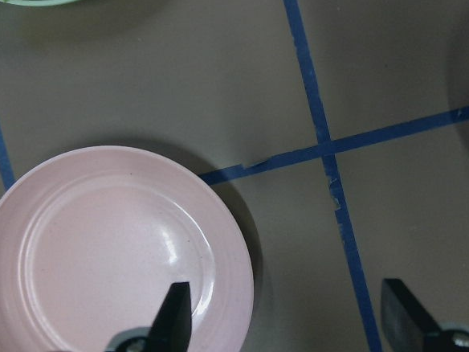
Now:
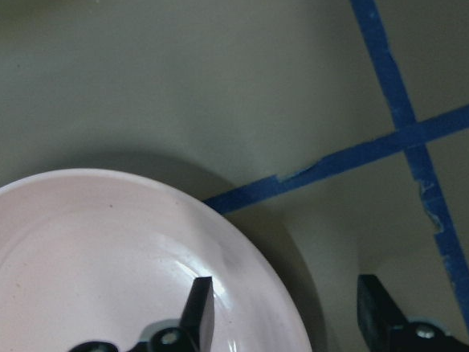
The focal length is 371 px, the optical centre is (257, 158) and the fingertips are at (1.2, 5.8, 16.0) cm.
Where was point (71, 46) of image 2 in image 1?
[115, 65]
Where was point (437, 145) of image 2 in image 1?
[341, 156]
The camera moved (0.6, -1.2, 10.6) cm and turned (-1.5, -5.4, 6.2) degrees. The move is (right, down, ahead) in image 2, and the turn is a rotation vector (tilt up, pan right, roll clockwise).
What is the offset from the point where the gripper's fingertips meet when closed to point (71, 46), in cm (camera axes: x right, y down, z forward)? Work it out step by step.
Same point in image 1: (115, 65)
Lens distortion: small
Without the rotation = (115, 65) rotated by (1.5, 5.4, -6.2) degrees = (144, 71)
Parallax in x = 144 - 71 = 73 px
Pixels from centre = 144 - 257 = -113 px
Depth = (focal length × move right - pixels from centre × move ahead) / parallax = (371 × 0.6 - (-113) × 10.6) / 73 = (222.6 - (-1197.8)) / 73 = 1420.4 / 73 = 19.5 cm
Right of the camera = (x - centre x) × depth / focal length = (71 - 257) × 19.5 / 371 = -9.8 cm
Down from the camera = (y - centre y) × depth / focal length = (46 - 158) × 19.5 / 371 = -5.9 cm
Offset = (right, down, depth) - fingertips = (-9.8, -5.9, 19.5) - (1.2, 5.8, 16.0) = (-11.0, -11.7, 3.5) cm
Would closing now pinch that exact spot? no
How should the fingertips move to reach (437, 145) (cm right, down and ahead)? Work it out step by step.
Same point in image 1: (341, 156)
Lens distortion: small
Without the rotation = (341, 156) rotated by (1.5, 5.4, -6.2) degrees = (377, 135)
Parallax in x = 377 - 437 = -60 px
Pixels from centre = 377 - 257 = 120 px
Depth = (focal length × move right - pixels from centre × move ahead) / parallax = (371 × 0.6 - 120 × 10.6) / (-60) = (222.6 - 1272) / (-60) = -1049.4 / (-60) = 17.5 cm
Right of the camera = (x - centre x) × depth / focal length = (437 - 257) × 17.5 / 371 = 8.5 cm
Down from the camera = (y - centre y) × depth / focal length = (145 - 158) × 17.5 / 371 = -0.6 cm
Offset = (right, down, depth) - fingertips = (8.5, -0.6, 17.5) - (1.2, 5.8, 16.0) = (7.3, -6.4, 1.5) cm
Would closing now pinch that exact spot? no
